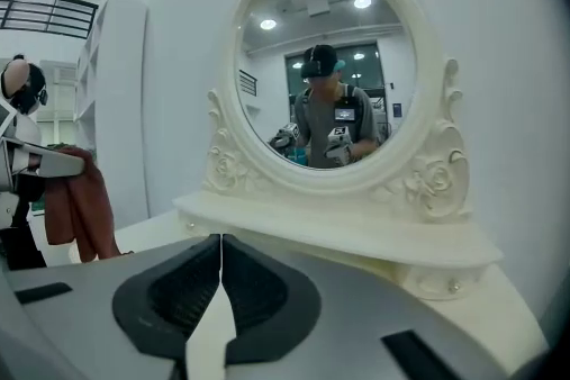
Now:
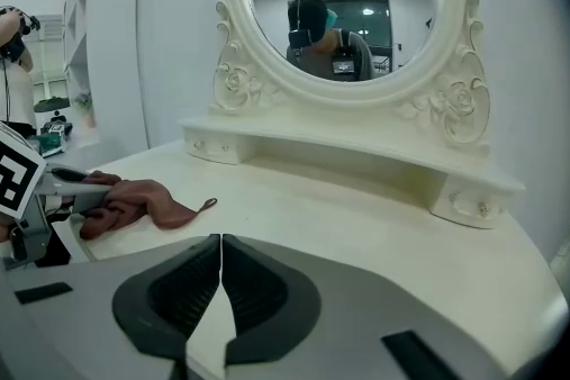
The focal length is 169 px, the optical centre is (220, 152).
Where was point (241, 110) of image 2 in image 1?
[229, 191]
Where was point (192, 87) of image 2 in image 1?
[188, 161]
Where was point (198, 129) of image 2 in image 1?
[189, 212]
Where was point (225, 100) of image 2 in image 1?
[216, 180]
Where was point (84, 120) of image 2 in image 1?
hidden
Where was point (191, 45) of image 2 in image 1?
[188, 123]
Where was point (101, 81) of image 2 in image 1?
[106, 146]
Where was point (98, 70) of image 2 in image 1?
[104, 135]
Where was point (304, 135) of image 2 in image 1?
[278, 230]
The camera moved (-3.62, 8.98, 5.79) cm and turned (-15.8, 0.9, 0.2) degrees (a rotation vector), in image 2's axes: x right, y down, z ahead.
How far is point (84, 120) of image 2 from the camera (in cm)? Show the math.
Same point in image 1: hidden, so can't triangulate
Depth by eye ≈ 109.9 cm
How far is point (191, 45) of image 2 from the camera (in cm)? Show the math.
Same point in image 1: (188, 123)
Lens distortion: too large to triangulate
Depth by eye ≈ 53.9 cm
